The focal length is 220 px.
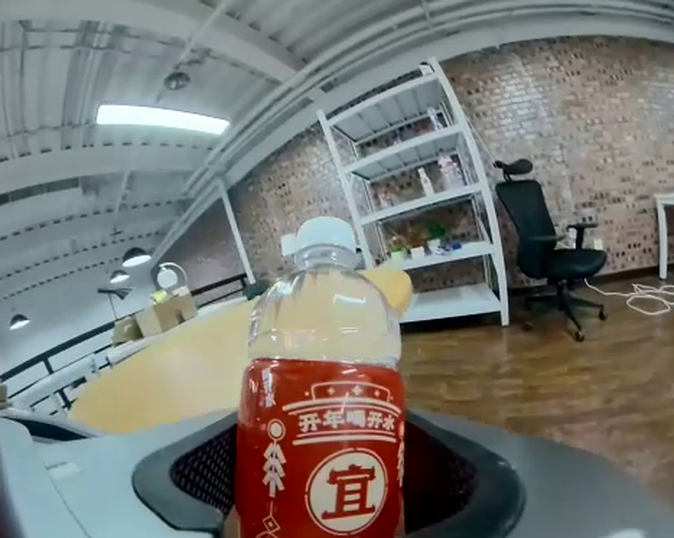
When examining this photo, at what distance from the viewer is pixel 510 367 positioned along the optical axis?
38.51 inches

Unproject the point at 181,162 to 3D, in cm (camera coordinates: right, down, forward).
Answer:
(-216.8, -160.3, 258.6)

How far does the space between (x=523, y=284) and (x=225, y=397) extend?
2.48 metres

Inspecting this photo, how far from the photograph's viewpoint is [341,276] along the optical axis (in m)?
0.10

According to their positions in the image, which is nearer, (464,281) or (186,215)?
(464,281)

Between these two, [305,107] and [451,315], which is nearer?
[451,315]

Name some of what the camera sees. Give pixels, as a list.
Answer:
- bottle [321, 502]

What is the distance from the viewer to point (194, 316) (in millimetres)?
1021

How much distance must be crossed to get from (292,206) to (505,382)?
9.145 feet

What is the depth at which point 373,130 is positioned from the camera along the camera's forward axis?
2.02 metres

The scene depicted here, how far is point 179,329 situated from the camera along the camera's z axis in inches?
33.24

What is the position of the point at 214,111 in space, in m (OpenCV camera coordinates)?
(-1.468, -2.024, 2.242)

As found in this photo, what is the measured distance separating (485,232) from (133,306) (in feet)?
23.88

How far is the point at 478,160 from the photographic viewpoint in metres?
1.29

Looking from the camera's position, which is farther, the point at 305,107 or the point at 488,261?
the point at 305,107

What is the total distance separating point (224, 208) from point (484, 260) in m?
3.78

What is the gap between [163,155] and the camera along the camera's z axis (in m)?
2.35

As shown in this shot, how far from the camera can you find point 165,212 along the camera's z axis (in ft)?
12.61
